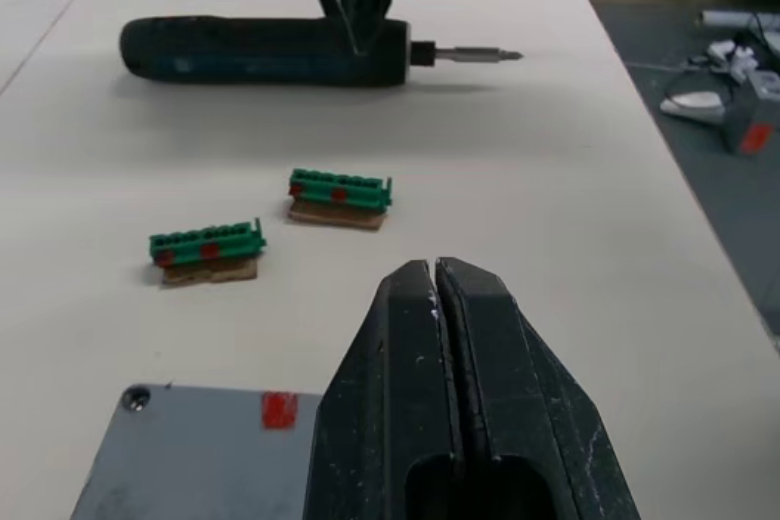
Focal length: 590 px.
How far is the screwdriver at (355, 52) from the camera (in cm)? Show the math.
Actual span ≈ 25.2 cm
Endpoints: (120, 48), (521, 55)
Span in the image = √((521 − 120)² + (55 − 48)²) = 401 px
Depth = focal length × actual span ÷ span in the image = 590 × 25.2 ÷ 401 = 37.1 cm
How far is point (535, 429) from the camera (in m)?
0.060
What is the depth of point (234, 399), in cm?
15.2
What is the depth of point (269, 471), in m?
0.138
